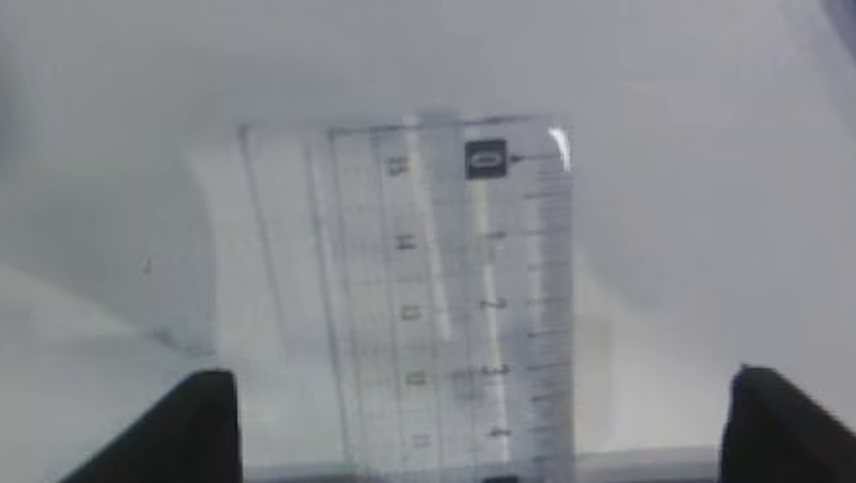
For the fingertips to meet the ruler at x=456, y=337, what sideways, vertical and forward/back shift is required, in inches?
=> left 0.2 inches, up 0.0 inches, forward 0.9 inches
